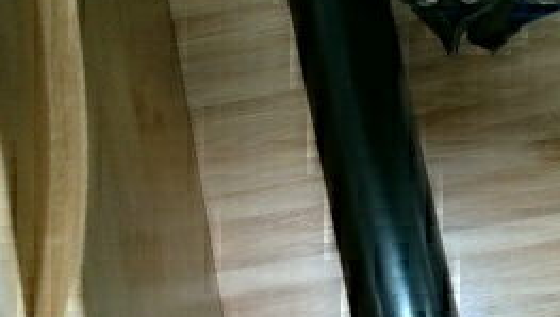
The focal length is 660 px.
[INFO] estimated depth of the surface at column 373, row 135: 0.135 m
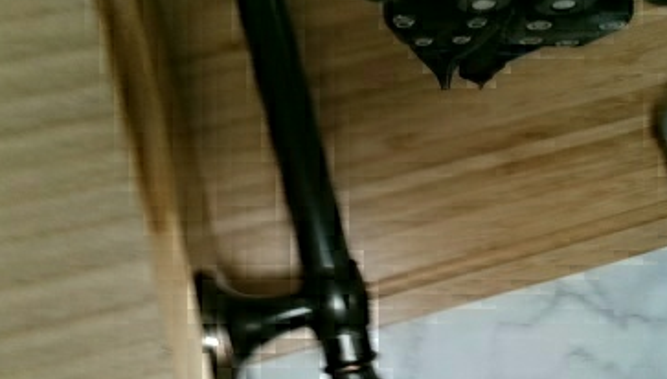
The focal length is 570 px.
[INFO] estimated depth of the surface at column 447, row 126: 0.311 m
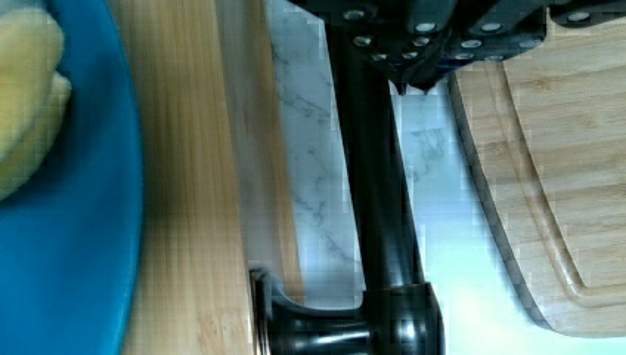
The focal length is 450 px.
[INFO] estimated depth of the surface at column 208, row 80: 0.137 m
